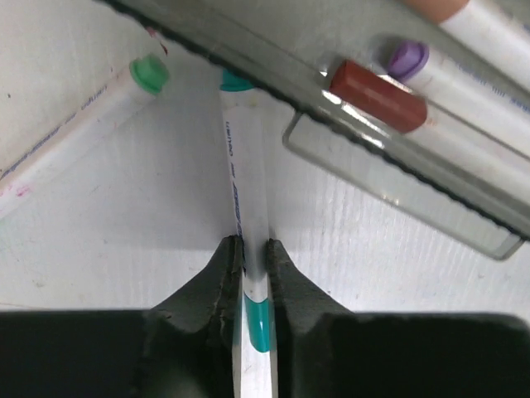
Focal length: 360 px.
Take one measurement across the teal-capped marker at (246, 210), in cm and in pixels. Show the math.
Real size ≈ 1.2 cm
Endpoints: (234, 212), (267, 209)
Apparent size = sqrt((267 - 234)^2 + (212 - 209)^2) = 33 px
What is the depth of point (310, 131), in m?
0.13
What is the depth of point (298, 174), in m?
0.14
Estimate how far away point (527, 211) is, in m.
0.14
